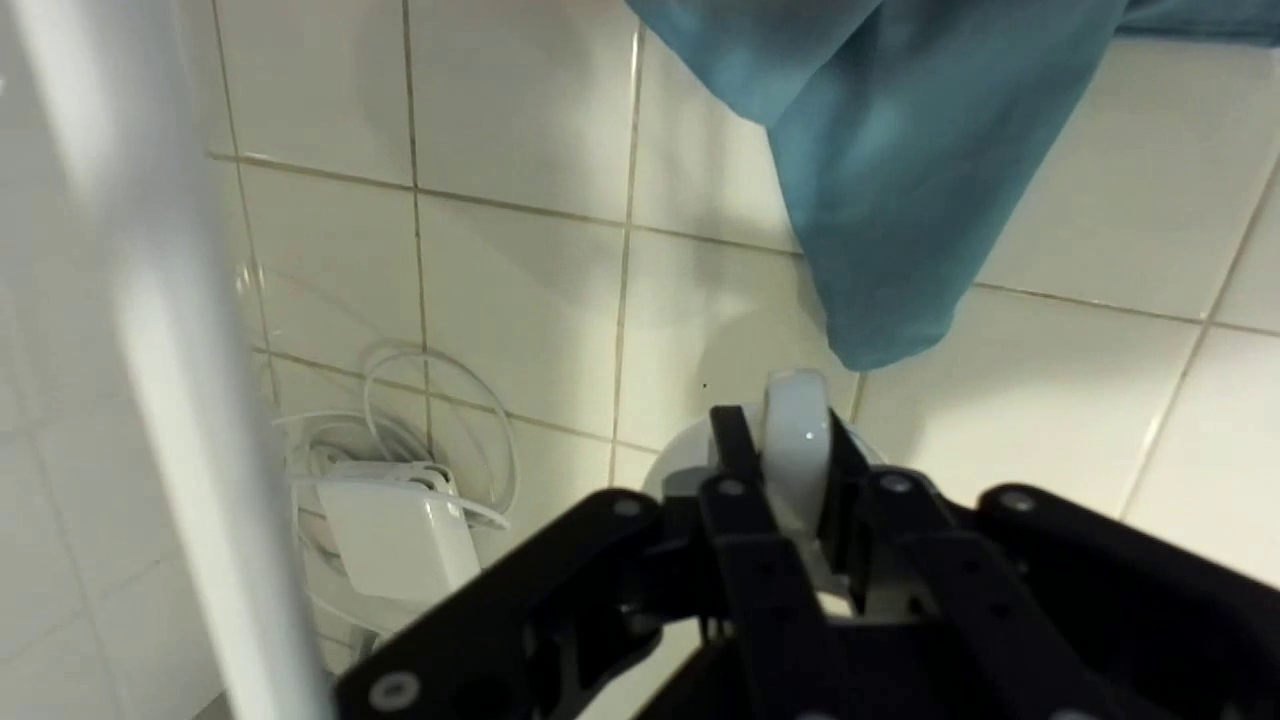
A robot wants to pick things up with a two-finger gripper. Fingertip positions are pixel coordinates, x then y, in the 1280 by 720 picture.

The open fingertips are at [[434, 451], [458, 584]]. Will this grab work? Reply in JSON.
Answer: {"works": true}

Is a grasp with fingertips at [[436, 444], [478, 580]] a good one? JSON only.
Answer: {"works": true}

